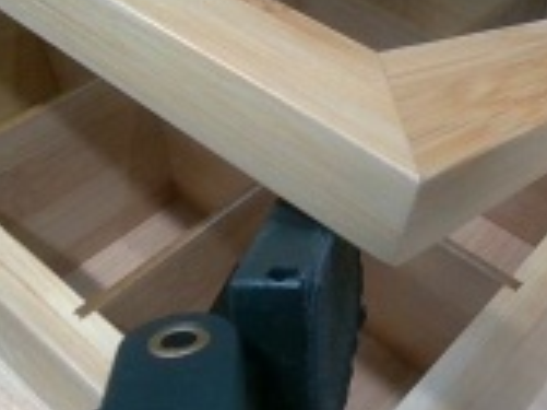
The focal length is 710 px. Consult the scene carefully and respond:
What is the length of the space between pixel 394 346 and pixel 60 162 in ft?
0.387

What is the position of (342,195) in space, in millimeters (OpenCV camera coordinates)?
(8, -1, 81)

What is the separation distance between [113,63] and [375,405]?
0.502 feet

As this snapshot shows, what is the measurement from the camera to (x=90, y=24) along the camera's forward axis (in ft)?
0.339

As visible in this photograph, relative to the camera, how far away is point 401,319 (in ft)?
0.701

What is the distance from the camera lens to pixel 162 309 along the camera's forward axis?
0.620 ft

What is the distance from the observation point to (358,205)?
80 millimetres

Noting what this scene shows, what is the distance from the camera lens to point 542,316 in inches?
6.21

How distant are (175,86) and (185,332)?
0.036 metres

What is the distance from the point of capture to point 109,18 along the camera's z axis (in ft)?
0.327

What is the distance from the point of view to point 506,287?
16.3cm

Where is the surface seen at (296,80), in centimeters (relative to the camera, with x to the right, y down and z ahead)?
(0.3, -1.5, 8.6)

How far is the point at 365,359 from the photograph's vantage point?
9.10 inches

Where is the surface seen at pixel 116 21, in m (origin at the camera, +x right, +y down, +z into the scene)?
(-0.020, -0.024, 0.099)

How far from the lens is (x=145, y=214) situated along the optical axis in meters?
0.276

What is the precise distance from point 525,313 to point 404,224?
0.096m
